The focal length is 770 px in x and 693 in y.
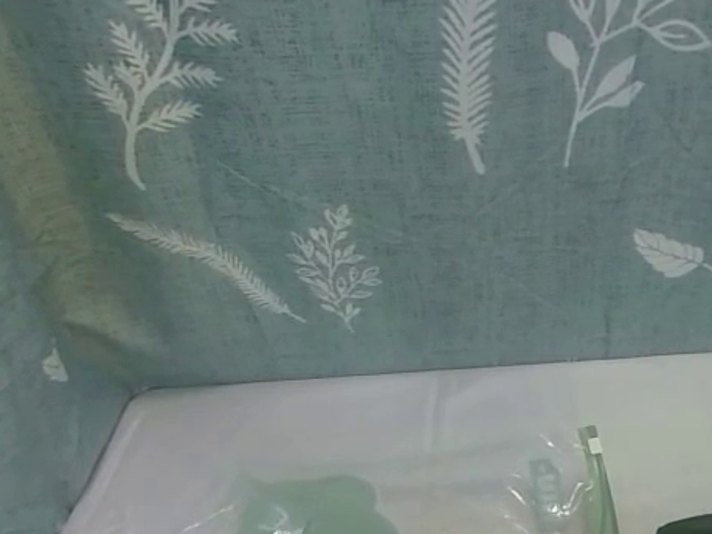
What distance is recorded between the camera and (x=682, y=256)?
0.640 meters

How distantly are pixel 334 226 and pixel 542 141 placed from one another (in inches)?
7.47

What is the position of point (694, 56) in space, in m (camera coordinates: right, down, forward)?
(0.242, -0.171, 0.534)

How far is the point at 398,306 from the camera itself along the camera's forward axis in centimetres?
71.4

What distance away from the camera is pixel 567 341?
28.76 inches

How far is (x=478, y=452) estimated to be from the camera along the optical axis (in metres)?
0.669

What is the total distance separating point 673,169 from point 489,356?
275mm

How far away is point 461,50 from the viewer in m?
0.543

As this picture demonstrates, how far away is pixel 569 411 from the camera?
69.3 centimetres

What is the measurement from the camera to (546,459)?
60.0 centimetres

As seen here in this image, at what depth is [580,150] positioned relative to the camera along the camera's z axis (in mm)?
589

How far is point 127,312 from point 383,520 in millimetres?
304

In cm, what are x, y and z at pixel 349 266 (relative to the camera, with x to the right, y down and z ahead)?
(-0.4, 0.0, 69.1)

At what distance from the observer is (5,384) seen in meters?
0.588

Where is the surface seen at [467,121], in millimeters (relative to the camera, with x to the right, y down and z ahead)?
(82, -118, 575)
